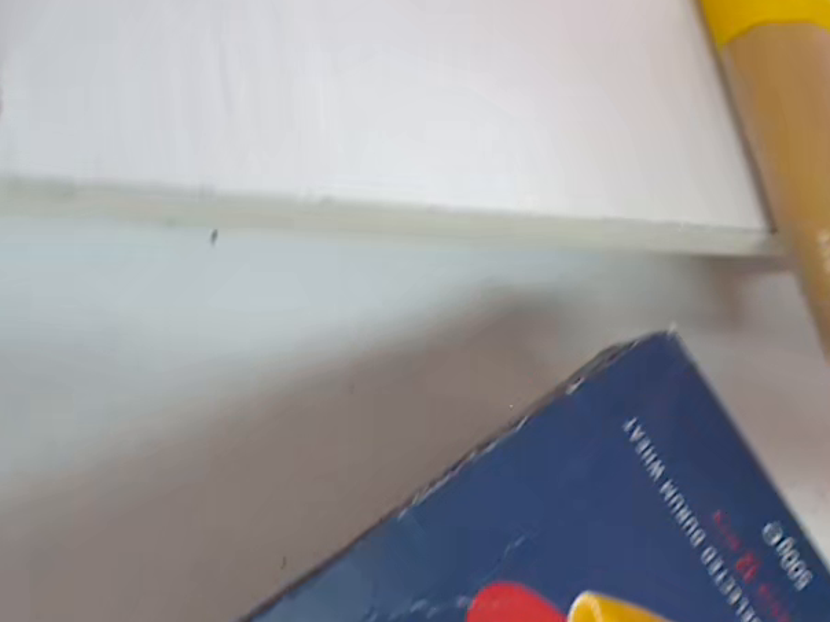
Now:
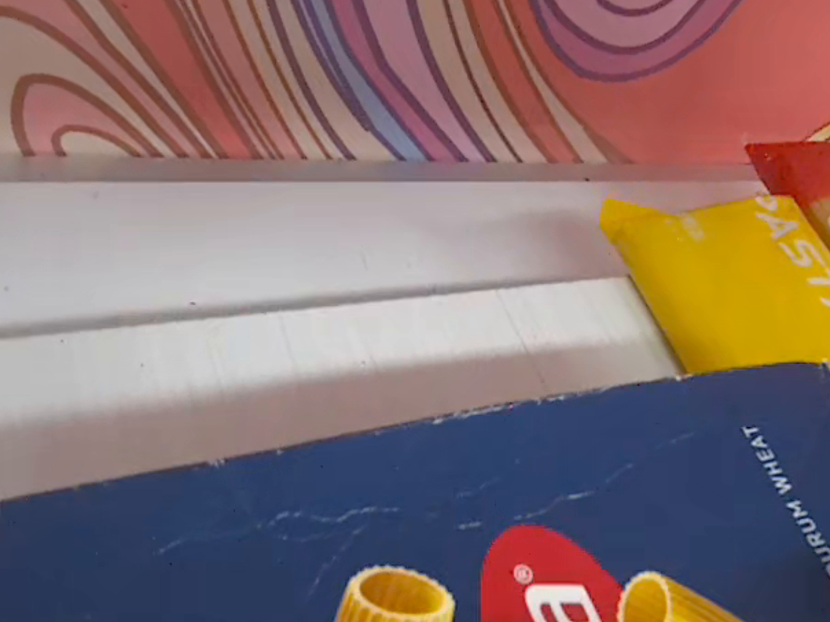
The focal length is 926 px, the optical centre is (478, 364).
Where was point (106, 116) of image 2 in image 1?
out of view
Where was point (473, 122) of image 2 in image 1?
out of view
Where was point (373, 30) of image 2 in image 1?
out of view
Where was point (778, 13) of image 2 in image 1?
out of view
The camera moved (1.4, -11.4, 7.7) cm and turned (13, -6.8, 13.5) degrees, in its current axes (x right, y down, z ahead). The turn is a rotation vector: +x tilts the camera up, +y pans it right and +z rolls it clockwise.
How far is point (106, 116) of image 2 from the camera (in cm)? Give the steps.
Match in image 1: out of view, so can't triangulate
Estimated depth: about 42.7 cm
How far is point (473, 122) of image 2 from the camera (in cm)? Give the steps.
Match in image 1: out of view, so can't triangulate
Estimated depth: about 50.8 cm
